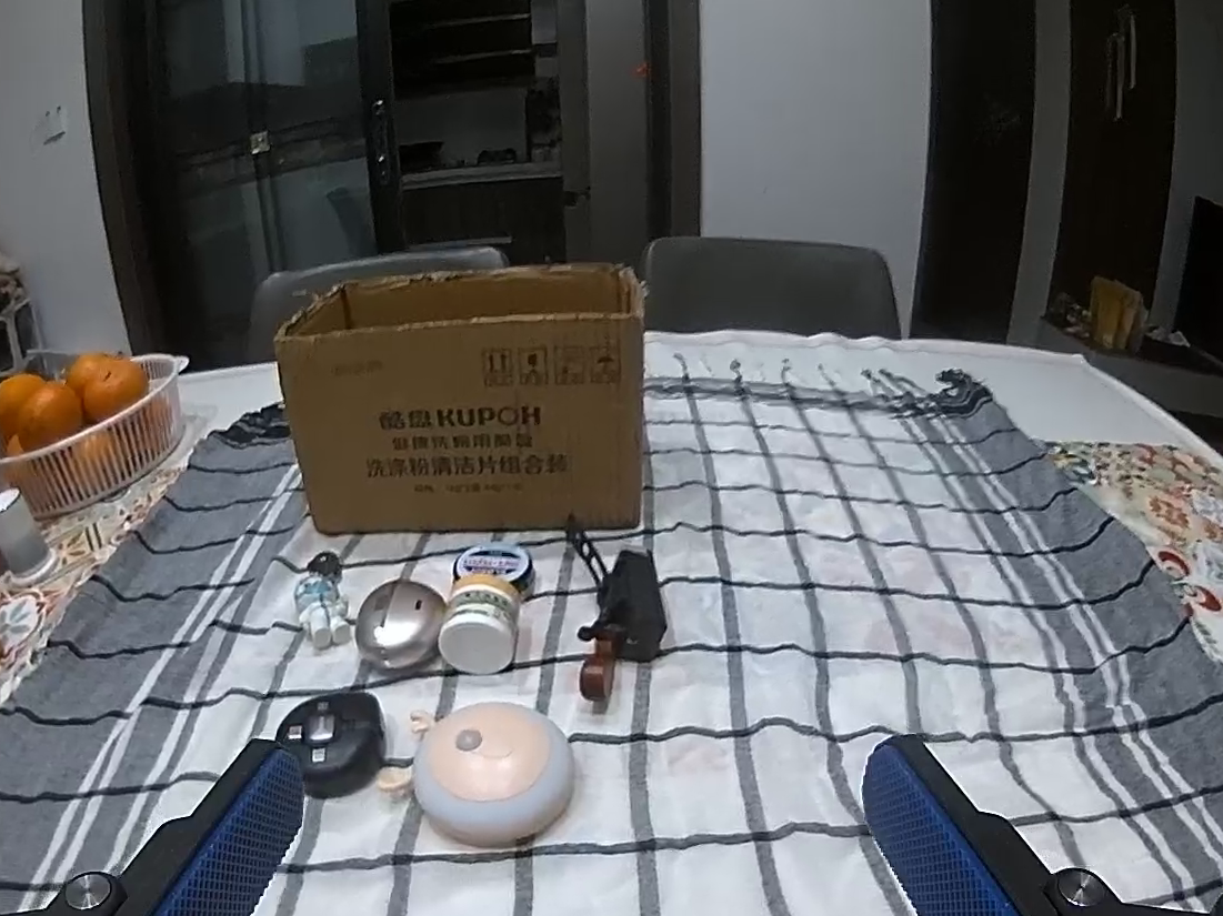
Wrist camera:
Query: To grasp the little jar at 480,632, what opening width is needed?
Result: Around 3.8 cm across.
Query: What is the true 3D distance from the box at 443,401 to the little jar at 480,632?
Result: I get 14.9 cm.
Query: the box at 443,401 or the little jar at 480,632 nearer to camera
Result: The little jar, it seems.
